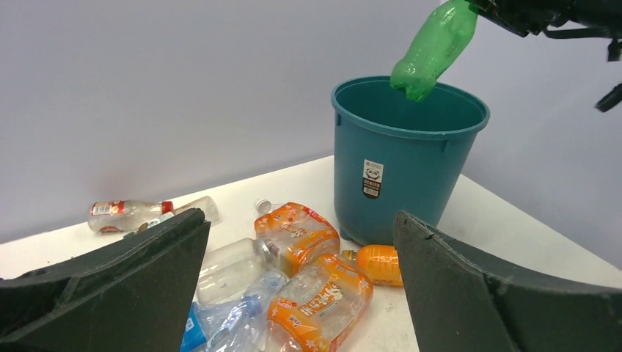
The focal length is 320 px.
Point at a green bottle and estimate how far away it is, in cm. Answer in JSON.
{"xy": [446, 33], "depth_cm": 36.8}
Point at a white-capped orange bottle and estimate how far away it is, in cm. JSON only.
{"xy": [374, 258], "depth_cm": 52.0}
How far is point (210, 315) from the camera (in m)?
0.45
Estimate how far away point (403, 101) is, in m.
0.62
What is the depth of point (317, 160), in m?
0.86
